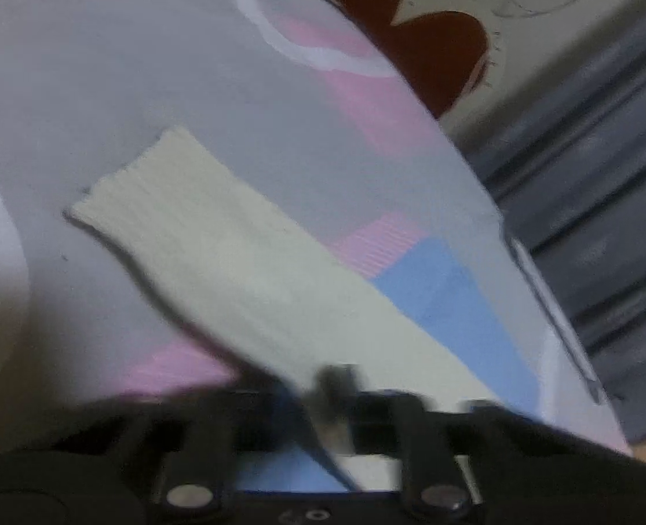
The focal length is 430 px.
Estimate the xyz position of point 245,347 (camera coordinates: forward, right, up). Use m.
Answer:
(0.138, -0.025, -0.028)

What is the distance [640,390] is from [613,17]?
1.158 meters

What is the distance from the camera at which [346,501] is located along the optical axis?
0.060 m

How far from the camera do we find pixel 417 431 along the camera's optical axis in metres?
0.084

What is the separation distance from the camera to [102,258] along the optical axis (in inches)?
4.61

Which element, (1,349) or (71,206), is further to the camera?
(71,206)

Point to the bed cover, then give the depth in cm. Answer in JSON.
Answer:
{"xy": [37, 108], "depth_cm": 11.9}

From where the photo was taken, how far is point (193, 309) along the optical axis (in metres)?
0.130

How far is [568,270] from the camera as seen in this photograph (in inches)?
45.35

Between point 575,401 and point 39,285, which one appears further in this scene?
point 575,401

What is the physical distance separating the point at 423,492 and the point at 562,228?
1.261 m

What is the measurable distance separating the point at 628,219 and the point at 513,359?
1.063m

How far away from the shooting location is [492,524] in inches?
2.02

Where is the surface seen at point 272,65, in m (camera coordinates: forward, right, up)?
(0.247, -0.031, 0.122)

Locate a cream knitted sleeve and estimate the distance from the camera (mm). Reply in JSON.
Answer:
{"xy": [212, 247], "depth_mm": 149}

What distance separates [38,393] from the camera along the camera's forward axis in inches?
3.42

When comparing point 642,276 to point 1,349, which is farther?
point 642,276

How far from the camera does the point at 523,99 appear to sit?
1.107m
